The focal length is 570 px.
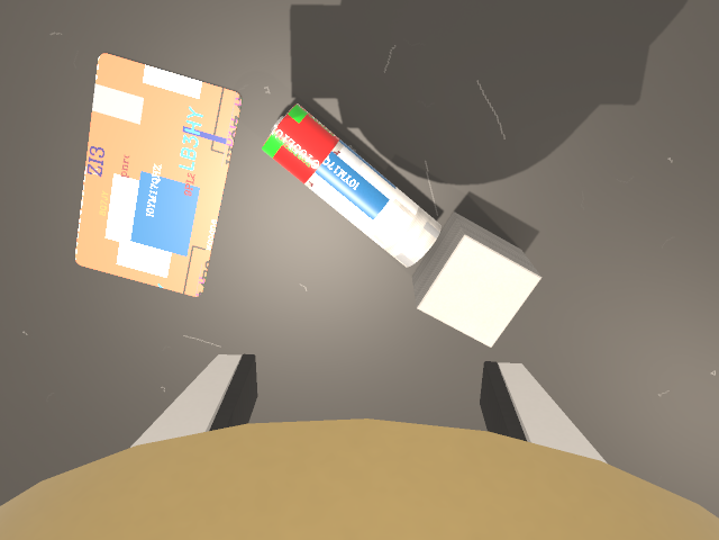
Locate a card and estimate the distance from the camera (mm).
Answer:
(154,174), 224 mm

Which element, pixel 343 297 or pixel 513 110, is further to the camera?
pixel 343 297

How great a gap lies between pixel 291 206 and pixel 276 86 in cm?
4.6

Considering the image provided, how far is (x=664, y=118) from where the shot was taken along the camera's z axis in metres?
0.211

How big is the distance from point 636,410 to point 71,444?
0.261 meters

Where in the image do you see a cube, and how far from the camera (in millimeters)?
(473,280), 202 millimeters

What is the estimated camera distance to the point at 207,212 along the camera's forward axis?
0.750ft

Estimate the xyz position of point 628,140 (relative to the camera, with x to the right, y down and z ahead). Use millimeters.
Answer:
(101, -49, 214)

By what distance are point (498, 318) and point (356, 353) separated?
0.228 feet

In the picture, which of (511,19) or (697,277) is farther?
(697,277)

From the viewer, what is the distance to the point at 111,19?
206 millimetres

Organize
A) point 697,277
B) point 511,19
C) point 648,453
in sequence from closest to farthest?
point 511,19
point 697,277
point 648,453

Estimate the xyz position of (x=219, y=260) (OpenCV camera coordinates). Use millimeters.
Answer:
(-58, -4, 236)

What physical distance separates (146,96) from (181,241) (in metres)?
0.057

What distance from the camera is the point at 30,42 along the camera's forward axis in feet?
0.686

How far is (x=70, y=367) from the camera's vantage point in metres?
0.256

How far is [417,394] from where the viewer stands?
0.256m

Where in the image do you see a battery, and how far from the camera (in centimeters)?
(351,186), 20.3 centimeters

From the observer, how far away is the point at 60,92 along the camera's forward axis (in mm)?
215

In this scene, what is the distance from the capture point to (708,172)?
0.218m
